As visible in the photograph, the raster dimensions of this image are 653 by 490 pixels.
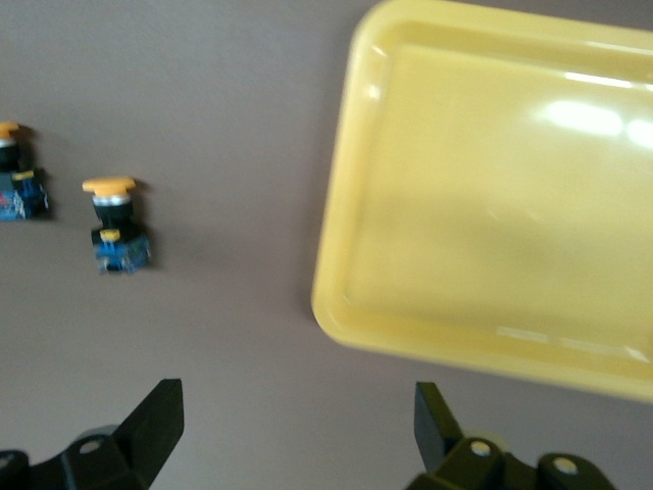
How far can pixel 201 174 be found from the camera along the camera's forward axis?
33.5 centimetres

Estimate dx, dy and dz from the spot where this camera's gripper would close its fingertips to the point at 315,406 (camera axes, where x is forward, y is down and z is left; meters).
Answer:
(0.230, 0.100, 0.003)

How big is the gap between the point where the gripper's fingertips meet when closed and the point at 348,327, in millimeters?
179

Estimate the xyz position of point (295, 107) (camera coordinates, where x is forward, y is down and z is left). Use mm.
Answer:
(312, -110, 27)

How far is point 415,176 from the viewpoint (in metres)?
0.317

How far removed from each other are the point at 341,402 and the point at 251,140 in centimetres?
26.1

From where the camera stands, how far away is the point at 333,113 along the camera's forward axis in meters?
0.310

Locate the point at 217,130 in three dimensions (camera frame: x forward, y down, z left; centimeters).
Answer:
(32.3, -9.5, 9.1)

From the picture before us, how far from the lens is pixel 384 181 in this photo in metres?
0.320

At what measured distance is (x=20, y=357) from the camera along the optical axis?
1.343 feet

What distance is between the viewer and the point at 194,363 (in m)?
0.392

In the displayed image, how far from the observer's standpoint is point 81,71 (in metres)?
0.318

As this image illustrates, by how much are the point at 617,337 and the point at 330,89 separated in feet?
1.071

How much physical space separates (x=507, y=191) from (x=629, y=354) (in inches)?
7.49

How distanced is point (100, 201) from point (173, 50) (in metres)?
0.134

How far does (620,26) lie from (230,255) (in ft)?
1.134

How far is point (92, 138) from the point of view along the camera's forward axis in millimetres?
334

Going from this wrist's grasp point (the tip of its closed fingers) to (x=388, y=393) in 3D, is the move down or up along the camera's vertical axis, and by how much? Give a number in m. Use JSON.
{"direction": "down", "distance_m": 0.083}

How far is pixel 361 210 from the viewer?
32.9 cm

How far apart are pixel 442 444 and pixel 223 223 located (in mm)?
275

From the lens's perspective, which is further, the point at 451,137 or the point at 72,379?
the point at 72,379

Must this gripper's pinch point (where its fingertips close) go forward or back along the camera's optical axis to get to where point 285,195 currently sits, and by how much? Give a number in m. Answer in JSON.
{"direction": "forward", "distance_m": 0.170}

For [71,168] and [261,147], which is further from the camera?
[71,168]

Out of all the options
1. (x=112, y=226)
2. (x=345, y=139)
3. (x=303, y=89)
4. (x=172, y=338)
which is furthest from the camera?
(x=172, y=338)

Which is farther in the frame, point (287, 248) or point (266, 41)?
point (287, 248)

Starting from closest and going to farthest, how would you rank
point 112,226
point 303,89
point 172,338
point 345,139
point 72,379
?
point 345,139
point 303,89
point 112,226
point 172,338
point 72,379

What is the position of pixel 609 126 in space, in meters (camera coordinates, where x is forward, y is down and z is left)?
(0.294, -0.090, -0.211)
